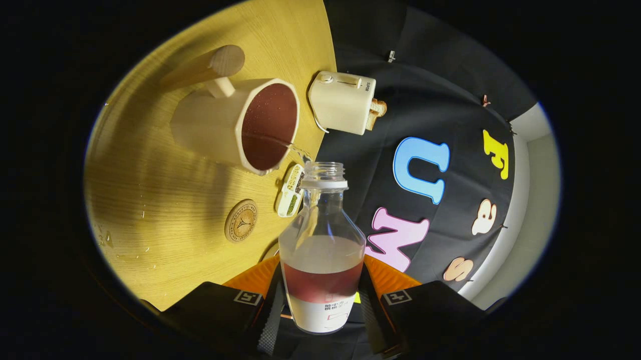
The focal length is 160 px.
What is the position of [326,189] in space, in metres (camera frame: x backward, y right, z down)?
(-0.102, 0.001, 0.002)

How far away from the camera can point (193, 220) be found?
0.478 ft

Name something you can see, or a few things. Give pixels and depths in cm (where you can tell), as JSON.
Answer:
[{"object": "thin stream", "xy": [295, 149]}, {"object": "cream toaster", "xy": [343, 102], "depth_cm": 35.2}, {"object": "coaster", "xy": [241, 220], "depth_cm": 23.9}, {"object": "bottle", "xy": [321, 250], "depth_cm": 9.4}, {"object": "table", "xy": [165, 215]}, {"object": "small box", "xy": [290, 191], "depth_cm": 40.3}]

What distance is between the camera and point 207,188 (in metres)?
0.166

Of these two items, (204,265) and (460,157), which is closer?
(204,265)

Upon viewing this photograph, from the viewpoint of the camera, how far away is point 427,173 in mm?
676

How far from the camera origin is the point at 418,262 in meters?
0.641

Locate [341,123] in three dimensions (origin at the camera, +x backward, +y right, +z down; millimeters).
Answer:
(-465, 51, -221)

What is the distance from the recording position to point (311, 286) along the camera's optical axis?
9.0cm

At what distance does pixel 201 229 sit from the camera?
0.159 meters

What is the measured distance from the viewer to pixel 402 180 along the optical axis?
0.691 metres

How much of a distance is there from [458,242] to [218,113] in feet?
3.405

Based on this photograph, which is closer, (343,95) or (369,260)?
(369,260)

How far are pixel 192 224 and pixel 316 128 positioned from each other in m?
0.500

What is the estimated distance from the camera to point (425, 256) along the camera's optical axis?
63.9 centimetres

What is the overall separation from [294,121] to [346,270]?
0.465 ft

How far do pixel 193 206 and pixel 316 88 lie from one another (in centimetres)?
38.0

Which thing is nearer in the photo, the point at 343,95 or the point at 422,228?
the point at 343,95
